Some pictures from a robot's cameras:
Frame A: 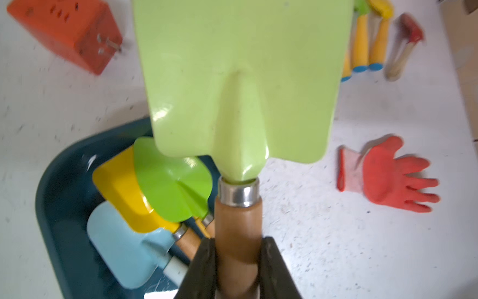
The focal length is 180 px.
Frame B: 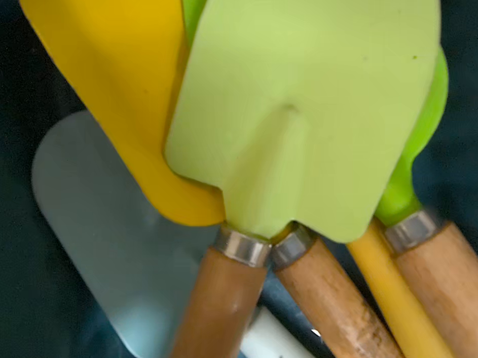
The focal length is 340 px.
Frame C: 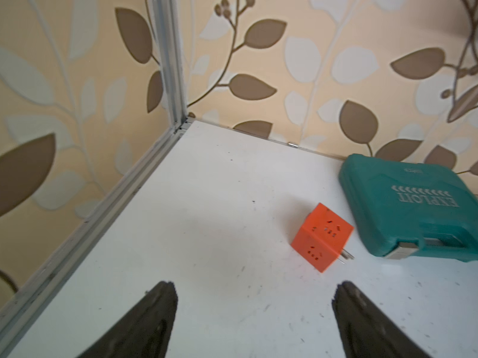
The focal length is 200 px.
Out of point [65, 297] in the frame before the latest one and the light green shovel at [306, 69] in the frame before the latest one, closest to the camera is the light green shovel at [306, 69] in the frame before the latest one.
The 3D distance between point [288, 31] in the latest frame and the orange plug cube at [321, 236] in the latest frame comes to 36.8 cm.
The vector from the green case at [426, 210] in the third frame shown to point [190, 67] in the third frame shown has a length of 54.8 cm.
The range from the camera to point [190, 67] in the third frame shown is 47.7 cm.
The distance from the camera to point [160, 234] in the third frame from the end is 21.5 cm.
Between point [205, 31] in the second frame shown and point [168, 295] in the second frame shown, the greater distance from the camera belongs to point [168, 295] in the second frame shown.
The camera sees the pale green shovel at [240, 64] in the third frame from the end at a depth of 6.6 cm.
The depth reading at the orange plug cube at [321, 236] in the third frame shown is 26.2 cm.
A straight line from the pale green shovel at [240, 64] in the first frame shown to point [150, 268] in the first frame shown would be 23.9 cm long.
